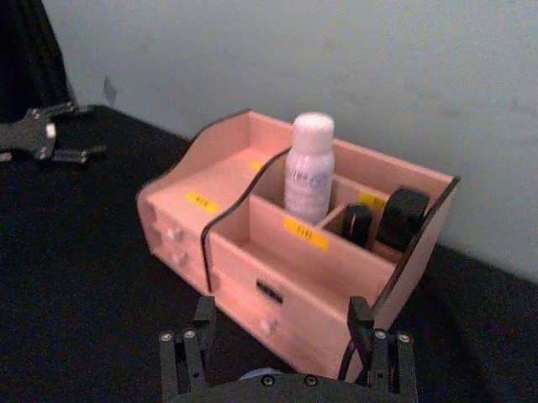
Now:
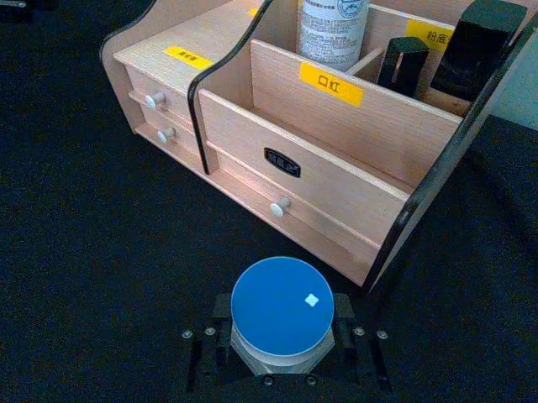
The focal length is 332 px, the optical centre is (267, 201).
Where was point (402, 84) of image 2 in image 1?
[357, 236]
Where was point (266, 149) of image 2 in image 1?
[258, 280]
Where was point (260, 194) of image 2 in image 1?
[252, 313]
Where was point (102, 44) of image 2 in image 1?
[139, 191]
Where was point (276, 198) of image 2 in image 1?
[264, 318]
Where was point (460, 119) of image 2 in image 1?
[394, 267]
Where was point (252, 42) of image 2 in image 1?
[250, 197]
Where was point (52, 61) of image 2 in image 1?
[89, 186]
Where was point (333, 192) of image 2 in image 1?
[306, 318]
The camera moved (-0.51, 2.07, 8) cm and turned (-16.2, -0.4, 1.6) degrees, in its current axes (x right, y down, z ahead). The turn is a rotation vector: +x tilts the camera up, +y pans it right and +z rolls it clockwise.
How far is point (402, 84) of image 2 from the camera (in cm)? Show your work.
In image 1: (357, 236)
Lens distortion: small
Without the rotation = (357, 236) rotated by (16.2, 0.4, -1.6) degrees = (360, 139)
Parallax in y = 139 - 84 = 55 px
Pixels from centre = 139 - 201 = -62 px
Depth = (focal length * move down - pixels from centre * move ahead) / parallax = (332 * 2.07 - (-62) * 8) / 55 = (687.24 - (-496)) / 55 = 1183.24 / 55 = 21.5 cm
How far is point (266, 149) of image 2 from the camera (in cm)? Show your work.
In image 1: (258, 280)
Lens distortion: small
Without the rotation = (258, 280) rotated by (16.2, 0.4, -1.6) degrees = (261, 185)
Parallax in y = 185 - 149 = 36 px
Pixels from centre = 185 - 201 = -16 px
Depth = (focal length * move down - pixels from centre * move ahead) / parallax = (332 * 2.07 - (-16) * 8) / 36 = (687.24 - (-128)) / 36 = 815.24 / 36 = 22.6 cm
